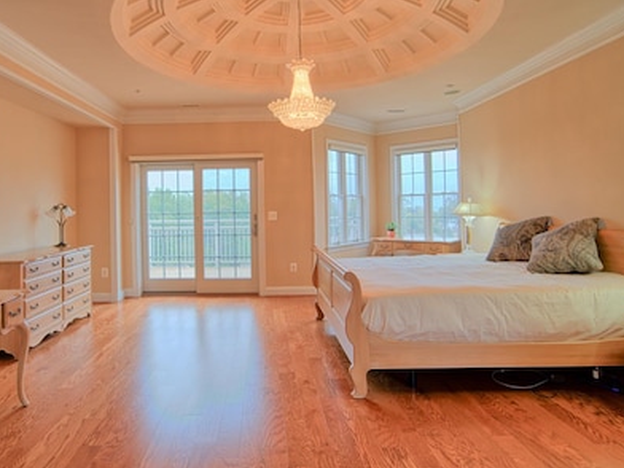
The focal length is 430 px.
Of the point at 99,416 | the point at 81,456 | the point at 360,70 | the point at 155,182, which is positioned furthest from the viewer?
the point at 155,182

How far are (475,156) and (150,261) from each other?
182 inches

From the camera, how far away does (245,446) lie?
228 centimetres

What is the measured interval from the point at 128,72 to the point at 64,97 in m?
0.70

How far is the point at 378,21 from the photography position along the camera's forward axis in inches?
157

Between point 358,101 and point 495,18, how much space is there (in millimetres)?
2472

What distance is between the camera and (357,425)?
2.55 m

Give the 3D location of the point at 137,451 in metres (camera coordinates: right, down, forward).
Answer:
(-0.89, 1.09, 2.19)

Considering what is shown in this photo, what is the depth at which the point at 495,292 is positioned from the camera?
3.01m

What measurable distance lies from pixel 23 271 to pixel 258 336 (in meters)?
2.11

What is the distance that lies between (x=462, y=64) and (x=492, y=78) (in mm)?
703

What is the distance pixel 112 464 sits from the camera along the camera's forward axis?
208 cm

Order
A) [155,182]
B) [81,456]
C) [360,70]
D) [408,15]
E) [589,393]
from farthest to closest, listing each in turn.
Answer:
[155,182] > [360,70] > [408,15] > [589,393] > [81,456]

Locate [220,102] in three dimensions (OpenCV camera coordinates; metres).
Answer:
(-1.22, -1.74, 5.47)

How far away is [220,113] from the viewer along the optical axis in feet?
19.0

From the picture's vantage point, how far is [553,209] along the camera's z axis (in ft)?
14.3

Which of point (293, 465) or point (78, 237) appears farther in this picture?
point (78, 237)

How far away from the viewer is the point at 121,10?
294 centimetres

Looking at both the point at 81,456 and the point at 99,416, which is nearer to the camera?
the point at 81,456

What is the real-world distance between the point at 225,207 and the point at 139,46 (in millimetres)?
2753

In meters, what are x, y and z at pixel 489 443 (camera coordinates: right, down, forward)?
(0.88, 1.06, 2.43)

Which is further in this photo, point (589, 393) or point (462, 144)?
point (462, 144)

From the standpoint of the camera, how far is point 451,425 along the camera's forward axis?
2.61 m
